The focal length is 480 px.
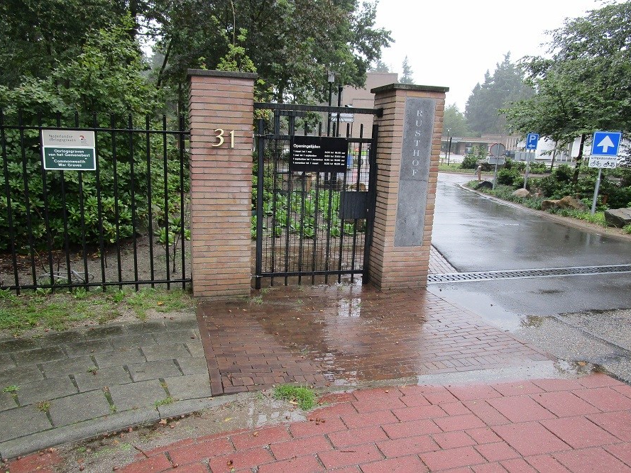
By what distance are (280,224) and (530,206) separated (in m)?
11.4

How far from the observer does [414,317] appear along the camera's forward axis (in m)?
5.49

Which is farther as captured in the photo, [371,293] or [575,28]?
[575,28]

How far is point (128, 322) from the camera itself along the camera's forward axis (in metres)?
4.88

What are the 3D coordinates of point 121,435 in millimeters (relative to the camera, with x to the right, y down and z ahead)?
(-1288, 1326, 3185)

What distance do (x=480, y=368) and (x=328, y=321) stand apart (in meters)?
1.67

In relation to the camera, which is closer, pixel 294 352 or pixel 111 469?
pixel 111 469

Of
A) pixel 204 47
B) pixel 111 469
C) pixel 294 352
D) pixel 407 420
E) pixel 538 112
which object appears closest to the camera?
pixel 111 469

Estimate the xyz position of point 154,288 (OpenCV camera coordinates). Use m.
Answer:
(-1.97, 0.63, 5.86)

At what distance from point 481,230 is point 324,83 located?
7.81 m

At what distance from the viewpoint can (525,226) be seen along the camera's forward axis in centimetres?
1276

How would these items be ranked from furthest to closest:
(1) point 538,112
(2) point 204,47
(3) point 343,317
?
(1) point 538,112 → (2) point 204,47 → (3) point 343,317

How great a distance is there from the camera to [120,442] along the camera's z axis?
311cm

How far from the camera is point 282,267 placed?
7.19 metres

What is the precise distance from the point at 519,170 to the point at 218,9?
60.4 ft

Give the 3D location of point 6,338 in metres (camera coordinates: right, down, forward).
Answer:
(-2.82, 0.93, 4.37)

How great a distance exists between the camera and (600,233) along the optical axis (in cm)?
1184

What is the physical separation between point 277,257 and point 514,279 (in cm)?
374

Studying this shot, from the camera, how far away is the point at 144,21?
17.6 metres

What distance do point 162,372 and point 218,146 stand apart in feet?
8.38

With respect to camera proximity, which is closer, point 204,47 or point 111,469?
point 111,469

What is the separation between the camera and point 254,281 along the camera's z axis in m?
6.49

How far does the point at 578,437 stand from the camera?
3.29 meters
